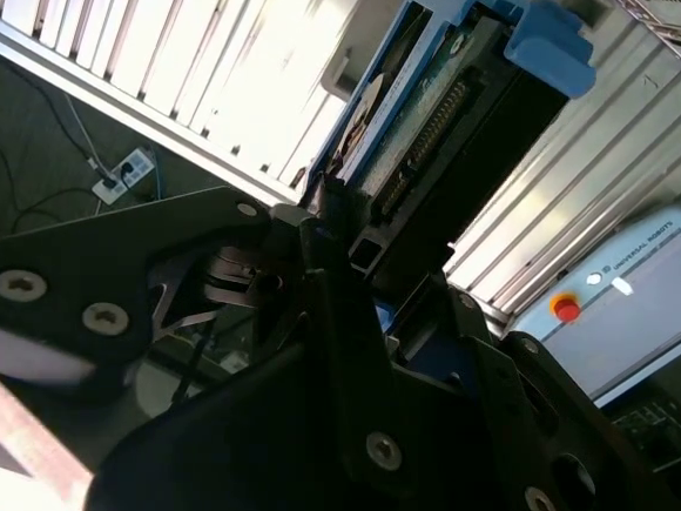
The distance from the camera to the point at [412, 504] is 6 cm.
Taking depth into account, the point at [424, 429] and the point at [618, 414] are 217 cm apart.
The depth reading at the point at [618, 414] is 185 cm.
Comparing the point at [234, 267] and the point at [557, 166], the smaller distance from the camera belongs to the point at [234, 267].
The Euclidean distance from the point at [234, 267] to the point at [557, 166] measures 53 cm.
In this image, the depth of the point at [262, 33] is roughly 49 cm.
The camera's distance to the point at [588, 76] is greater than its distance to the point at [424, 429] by 2 cm.
